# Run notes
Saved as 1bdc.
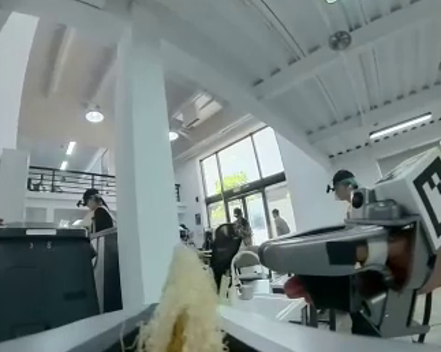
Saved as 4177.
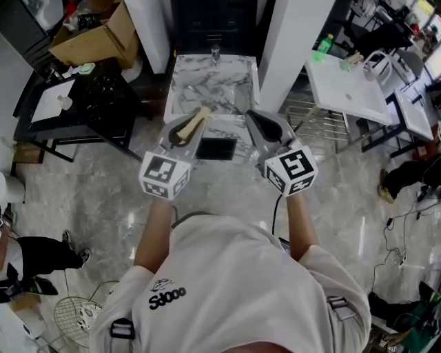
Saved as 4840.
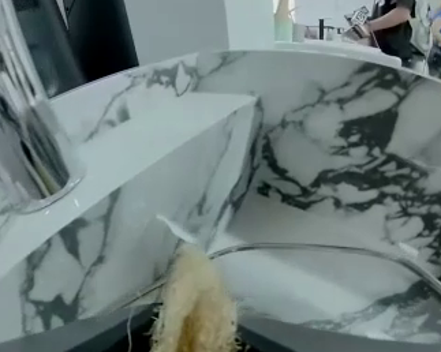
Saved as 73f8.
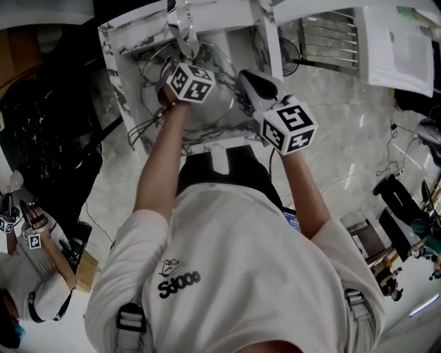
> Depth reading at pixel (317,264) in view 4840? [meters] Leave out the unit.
0.19
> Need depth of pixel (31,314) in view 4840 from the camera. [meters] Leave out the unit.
0.06
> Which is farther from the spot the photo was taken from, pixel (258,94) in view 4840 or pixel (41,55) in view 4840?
pixel (41,55) in view 4840
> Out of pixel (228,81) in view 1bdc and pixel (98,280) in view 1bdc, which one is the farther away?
pixel (228,81) in view 1bdc
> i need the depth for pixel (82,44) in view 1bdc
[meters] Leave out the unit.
2.47
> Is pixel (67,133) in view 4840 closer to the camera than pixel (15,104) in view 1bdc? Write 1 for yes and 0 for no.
1
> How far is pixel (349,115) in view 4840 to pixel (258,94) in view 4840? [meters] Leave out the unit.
0.09
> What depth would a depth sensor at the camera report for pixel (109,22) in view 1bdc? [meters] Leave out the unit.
1.12
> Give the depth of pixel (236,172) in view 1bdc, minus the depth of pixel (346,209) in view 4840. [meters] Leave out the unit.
5.76
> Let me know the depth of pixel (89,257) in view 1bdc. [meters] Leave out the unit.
0.85
